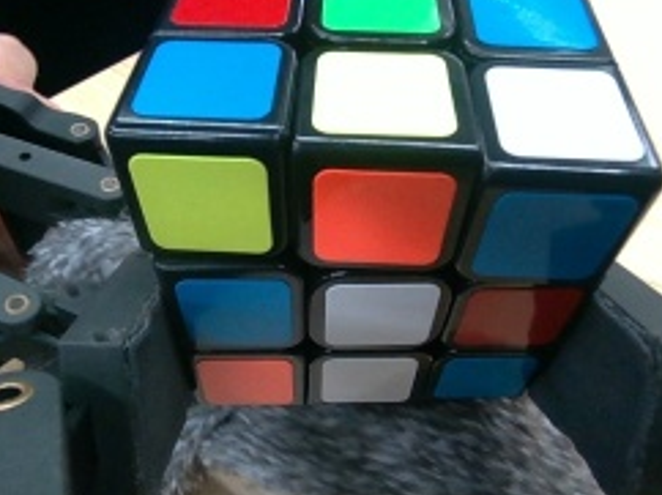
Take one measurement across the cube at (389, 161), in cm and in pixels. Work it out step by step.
Physical size ≈ 6.0 cm
Opposite edges: (116, 161), (660, 161)
Apparent size = 660 − 116 = 544 px
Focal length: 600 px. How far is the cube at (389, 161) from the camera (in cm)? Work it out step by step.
Depth = focal length × physical size / apparent size = 600 × 6.0 / 544 = 6.6 cm
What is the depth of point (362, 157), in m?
0.06
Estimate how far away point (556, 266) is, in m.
0.08
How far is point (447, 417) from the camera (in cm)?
14.9
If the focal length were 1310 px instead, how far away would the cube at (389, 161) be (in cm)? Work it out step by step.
Depth = focal length × physical size / apparent size = 1310 × 6.0 / 544 = 14.4 cm
